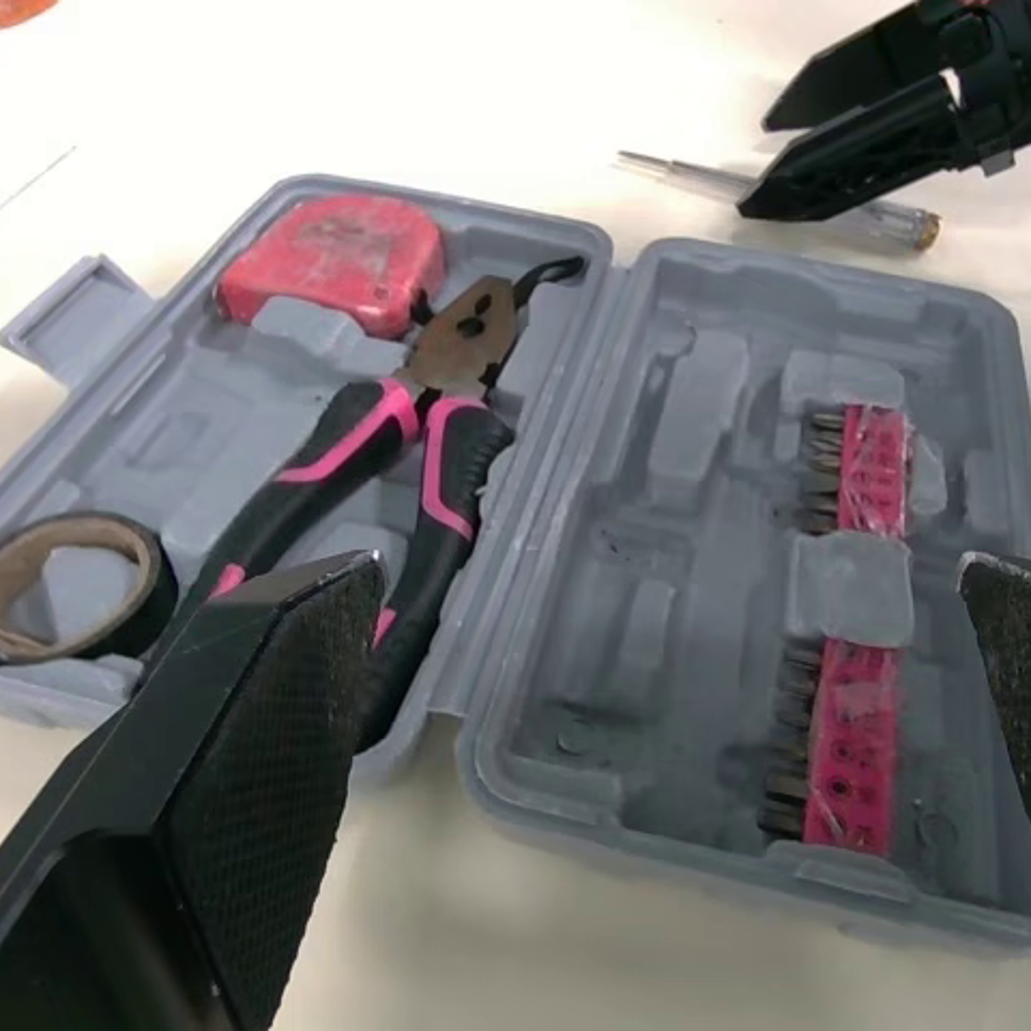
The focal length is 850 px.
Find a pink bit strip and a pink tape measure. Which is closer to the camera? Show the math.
Pink bit strip: at (853, 744), depth ≈ 17.4 cm
Pink tape measure: at (331, 254), depth ≈ 26.1 cm
Comparison: 17.4 < 26.1
Closer to the camera: pink bit strip
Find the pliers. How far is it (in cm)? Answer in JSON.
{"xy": [383, 462], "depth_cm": 22.3}
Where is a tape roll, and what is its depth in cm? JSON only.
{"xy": [56, 587], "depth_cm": 19.2}
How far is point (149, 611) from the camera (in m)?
0.187
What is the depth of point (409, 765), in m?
0.176
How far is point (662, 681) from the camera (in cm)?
19.0
